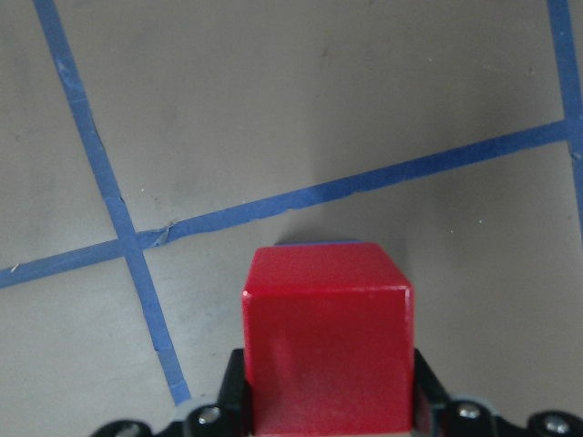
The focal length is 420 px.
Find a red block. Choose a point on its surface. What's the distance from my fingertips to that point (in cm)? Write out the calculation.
Where the fingertips would meet: pixel (325, 373), depth ≈ 16.0 cm
Red block: pixel (329, 307), depth ≈ 12.2 cm
Ahead = object depth - fingertip depth = 12.2 - 16.0 = -3.8 cm
Right of the fingertips ≈ -0.1 cm
Down from the fingertips ≈ -3.4 cm
Distance = √(ahead² + right² + down²) = √((-3.8)² + (-0.1)² + (-3.4)²) = 5.1 cm
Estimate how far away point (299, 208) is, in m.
0.221
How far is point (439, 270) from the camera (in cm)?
22.7
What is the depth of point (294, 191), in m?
0.219
